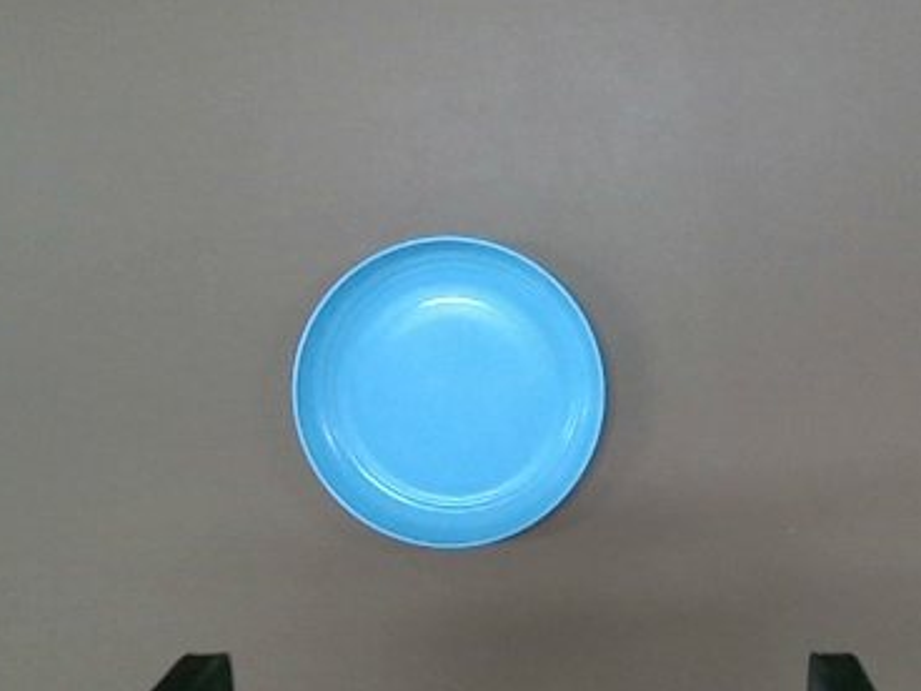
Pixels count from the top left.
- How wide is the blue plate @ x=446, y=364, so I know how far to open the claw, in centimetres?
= 20
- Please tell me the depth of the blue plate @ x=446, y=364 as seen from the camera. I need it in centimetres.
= 63
